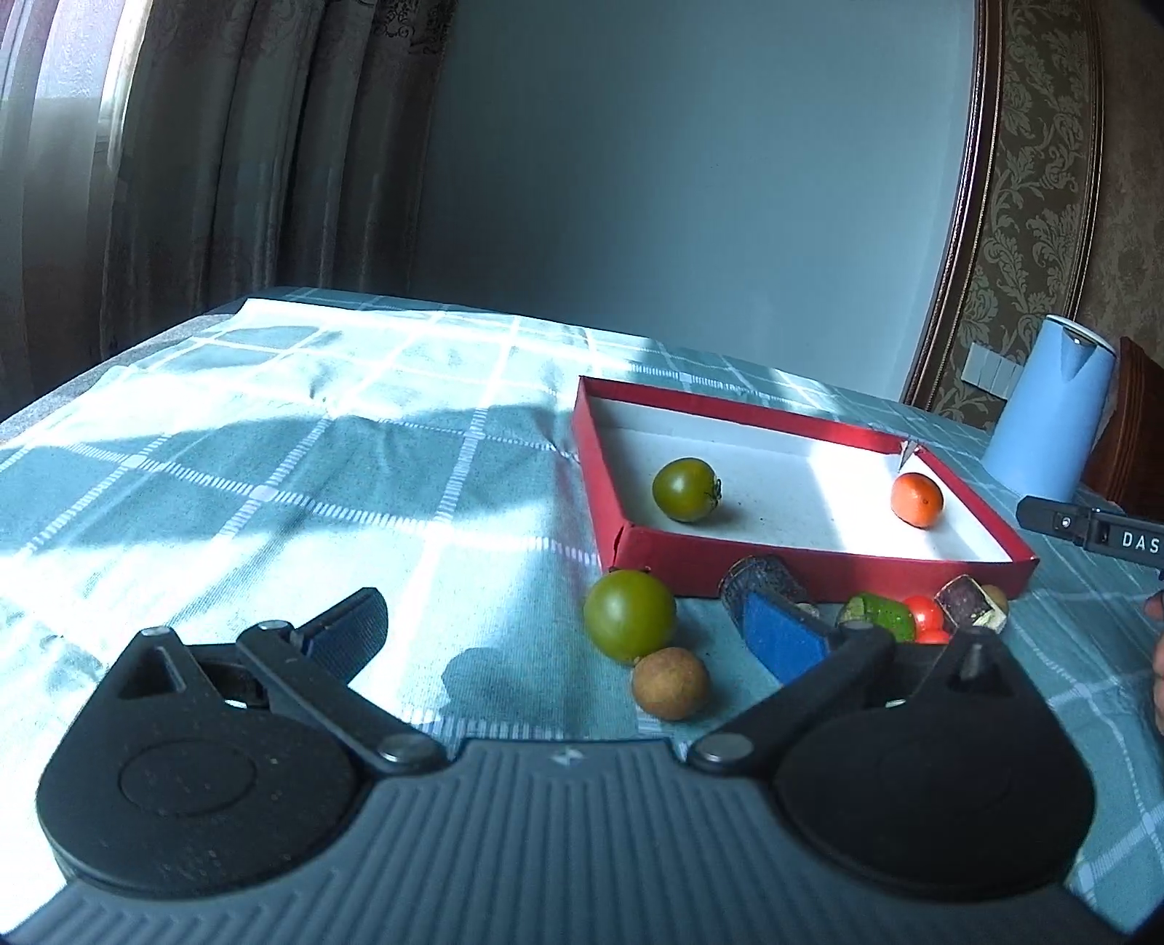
1. For the green tomato and the red tray, which is farther from the camera?
A) the red tray
B) the green tomato
B
2. Quick one: depth of the brown longan?
A) 0.16 m
B) 0.04 m
C) 0.10 m
D) 0.06 m
A
3. Which object, the small red fruit or the orange mandarin, has more distance to the camera?
A) the orange mandarin
B) the small red fruit
A
4. How far off is the white sheet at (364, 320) from whoever took this picture?
A) 0.75 m
B) 0.51 m
C) 1.11 m
D) 1.64 m
B
